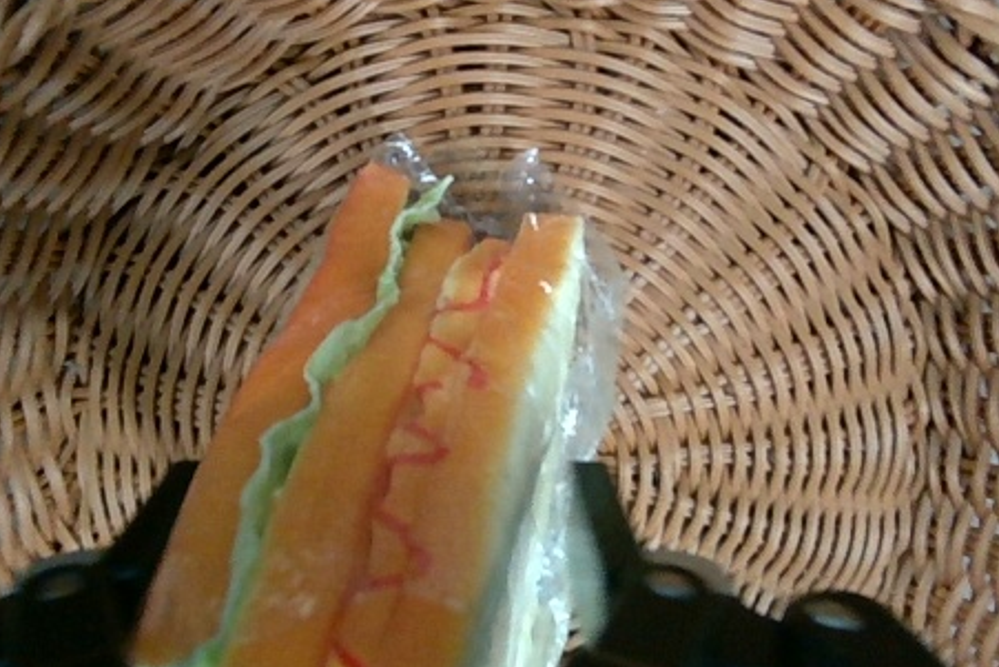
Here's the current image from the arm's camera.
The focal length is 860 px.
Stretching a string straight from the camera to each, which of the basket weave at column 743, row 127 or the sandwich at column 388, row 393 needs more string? The basket weave
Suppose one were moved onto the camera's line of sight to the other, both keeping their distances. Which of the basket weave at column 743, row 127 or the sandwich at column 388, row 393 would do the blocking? The sandwich
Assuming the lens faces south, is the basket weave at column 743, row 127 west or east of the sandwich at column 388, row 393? West
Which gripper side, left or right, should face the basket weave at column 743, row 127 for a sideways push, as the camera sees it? Right
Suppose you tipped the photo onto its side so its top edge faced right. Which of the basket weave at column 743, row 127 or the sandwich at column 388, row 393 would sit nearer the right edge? The basket weave
